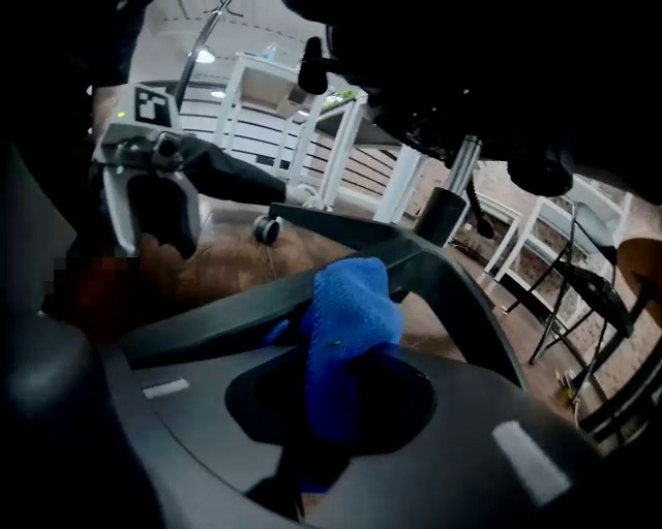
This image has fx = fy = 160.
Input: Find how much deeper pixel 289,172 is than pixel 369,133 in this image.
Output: approximately 545 millimetres
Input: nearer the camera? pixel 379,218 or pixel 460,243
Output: pixel 379,218
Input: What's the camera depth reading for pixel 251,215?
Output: approximately 499 millimetres
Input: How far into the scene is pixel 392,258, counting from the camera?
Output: approximately 140 millimetres
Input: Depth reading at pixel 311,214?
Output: approximately 285 millimetres
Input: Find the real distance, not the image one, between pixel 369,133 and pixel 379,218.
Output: approximately 1227 millimetres
